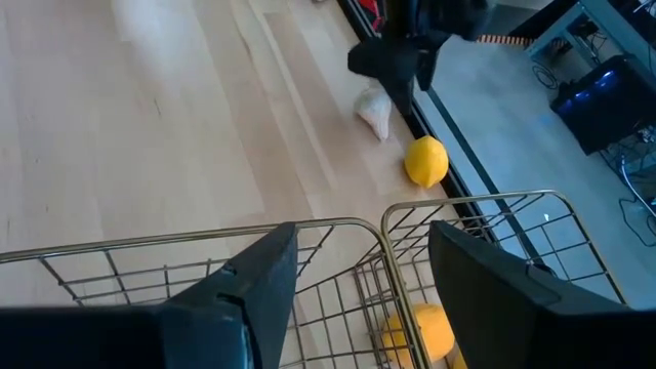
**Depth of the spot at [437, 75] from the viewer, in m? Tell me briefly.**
The spot at [437, 75] lies at roughly 2.162 metres from the camera.

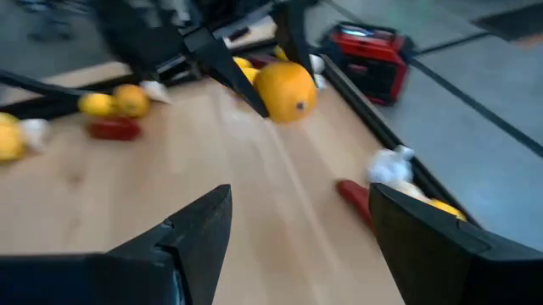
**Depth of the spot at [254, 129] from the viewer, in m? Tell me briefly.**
The spot at [254, 129] lies at roughly 0.500 metres from the camera.

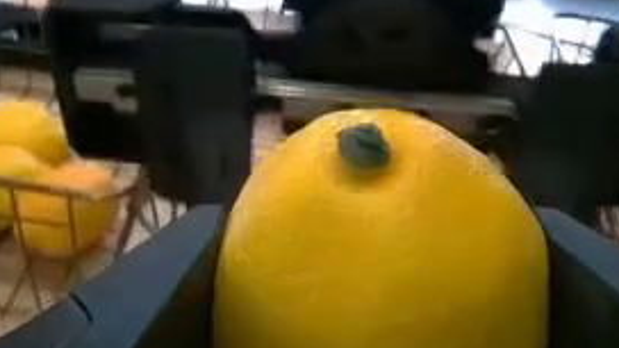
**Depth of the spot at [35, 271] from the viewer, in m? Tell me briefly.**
The spot at [35, 271] lies at roughly 0.459 metres from the camera.

